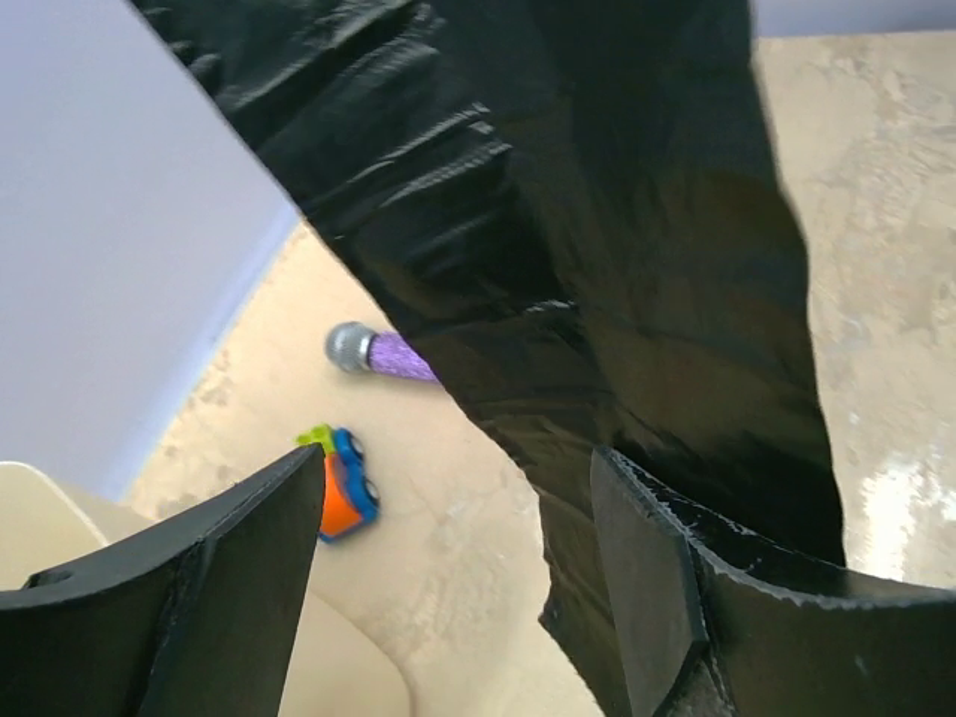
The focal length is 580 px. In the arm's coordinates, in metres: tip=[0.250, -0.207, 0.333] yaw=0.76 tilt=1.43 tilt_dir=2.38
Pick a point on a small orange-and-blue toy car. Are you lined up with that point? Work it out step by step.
Small orange-and-blue toy car: at (341, 484)
Spot straight below the gripper: (616, 636)
Offset right in the image ≈ -0.205 m
Offset up in the image ≈ 0.119 m
Image right, in the arm's axes = (cos(yaw), sin(yaw)) = (cos(0.76), sin(0.76)) = (0.725, 0.689)
Image up, in the arm's axes = (-sin(yaw), cos(yaw)) = (-0.689, 0.725)
Move = offset right × image right + offset up × image up = -0.205 × (0.725, 0.689) + 0.119 × (-0.689, 0.725) = (-0.231, -0.055) m
Target = tip + move = (0.250, -0.207) + (-0.231, -0.055) = (0.019, -0.262) m
Length of the move = √((-0.231)² + (-0.055)²) = 0.237 m
Lined up (within 0.02 m)? 0.237 ≥ 0.02, so no
